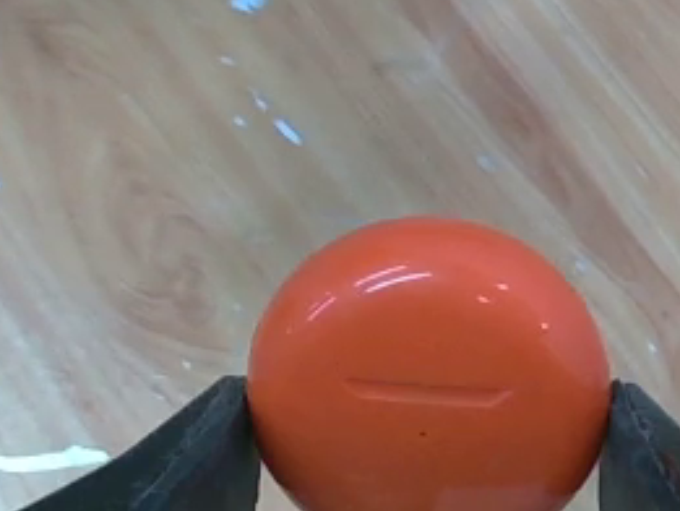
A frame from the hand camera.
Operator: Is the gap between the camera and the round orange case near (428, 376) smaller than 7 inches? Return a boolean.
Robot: true
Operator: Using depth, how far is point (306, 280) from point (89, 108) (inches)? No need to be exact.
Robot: approx. 7 inches
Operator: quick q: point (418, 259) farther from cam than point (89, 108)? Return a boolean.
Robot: false
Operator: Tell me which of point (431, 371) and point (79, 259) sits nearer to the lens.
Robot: point (431, 371)
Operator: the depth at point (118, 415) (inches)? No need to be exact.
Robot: approx. 11 inches
